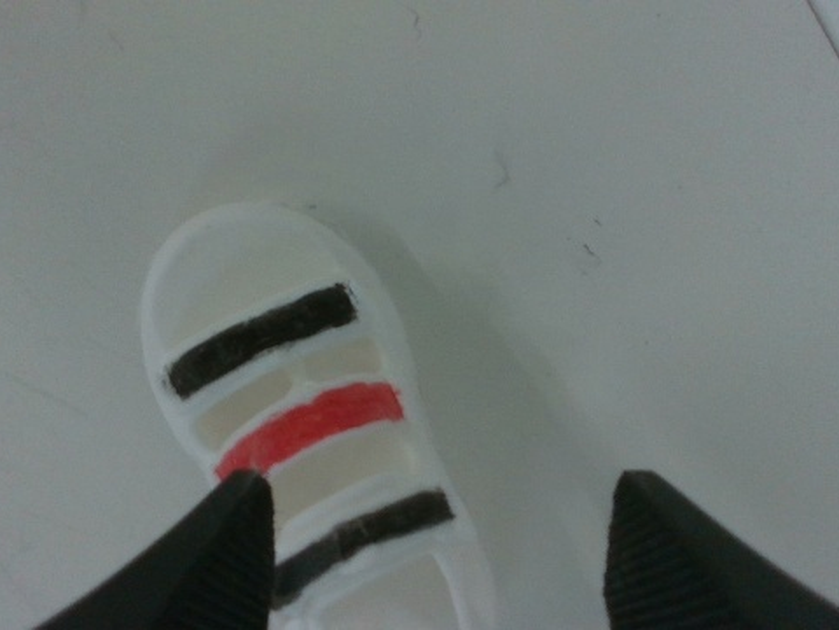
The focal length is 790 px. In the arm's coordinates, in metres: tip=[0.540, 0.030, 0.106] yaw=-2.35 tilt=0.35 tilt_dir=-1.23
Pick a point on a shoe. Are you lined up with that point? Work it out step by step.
Shoe: at (303, 420)
Going straight down, the gripper lands at: (387, 437)
Gap right in the picture ≈ -0.020 m
Gap up in the picture ≈ 0.006 m
Picture right, in the arm's axes = (cos(yaw), sin(yaw)) = (cos(-2.35), sin(-2.35)) = (-0.703, -0.711)
Picture up, in the arm's axes = (-sin(yaw), cos(yaw)) = (0.711, -0.703)
Move = gap right * picture right + gap up * picture up = -0.020 * (-0.703, -0.711) + 0.006 * (0.711, -0.703) = (0.018, 0.010) m
New position = tip + move = (0.540, 0.030) + (0.018, 0.010) = (0.558, 0.040) m
Length of the move = sqrt(0.018^2 + 0.010^2) = 0.021 m
Lined up (within 0.02 m)? 0.021 >= 0.02, so no
